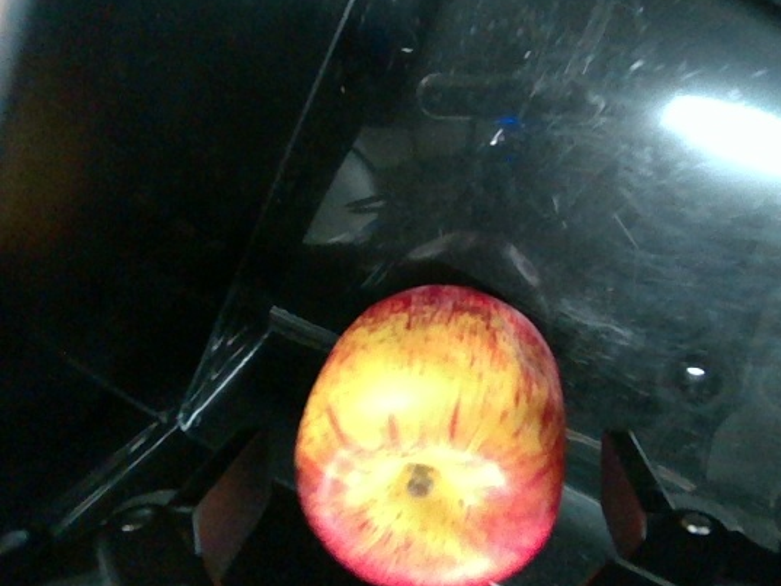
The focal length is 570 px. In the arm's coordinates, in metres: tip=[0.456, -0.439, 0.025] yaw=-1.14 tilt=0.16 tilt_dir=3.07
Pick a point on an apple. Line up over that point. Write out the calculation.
Apple: at (431, 447)
Spot straight below the gripper: (434, 459)
Offset right in the image ≈ 0.005 m
Offset up in the image ≈ 0.028 m
Image right, in the arm's axes = (cos(yaw), sin(yaw)) = (cos(-1.14), sin(-1.14)) = (0.418, -0.909)
Image up, in the arm's axes = (-sin(yaw), cos(yaw)) = (0.909, 0.418)
Move = offset right · image right + offset up · image up = 0.005 · (0.418, -0.909) + 0.028 · (0.909, 0.418) = (0.028, 0.007) m
Target = tip + move = (0.456, -0.439) + (0.028, 0.007) = (0.484, -0.432) m
Length of the move = √(0.028² + 0.007²) = 0.029 m
Lined up before moving (within 0.02 m)? 0.029 ≥ 0.02, so no
